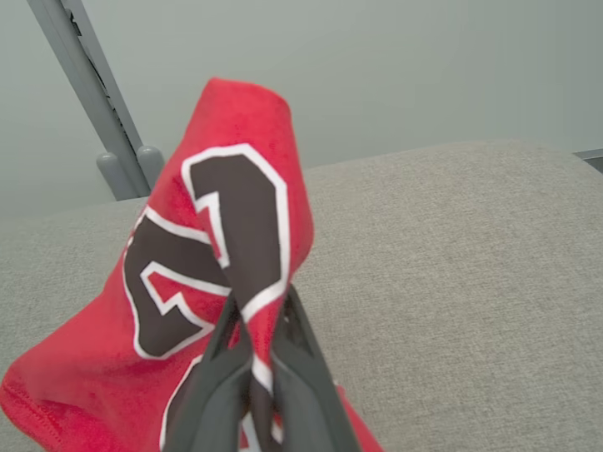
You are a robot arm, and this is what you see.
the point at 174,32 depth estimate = 550 mm
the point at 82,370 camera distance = 133 mm
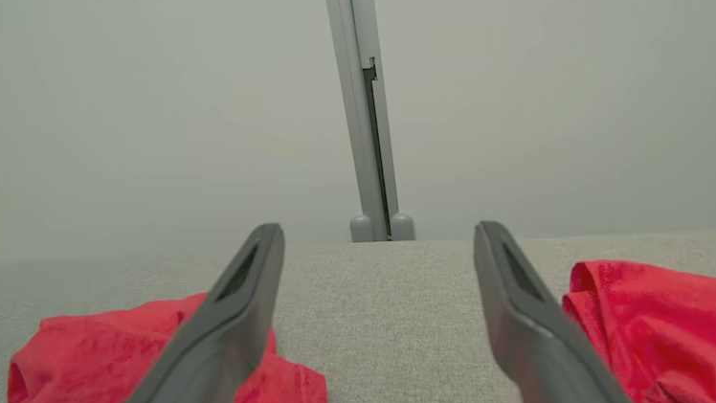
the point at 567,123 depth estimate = 676 mm
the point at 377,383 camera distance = 283 mm
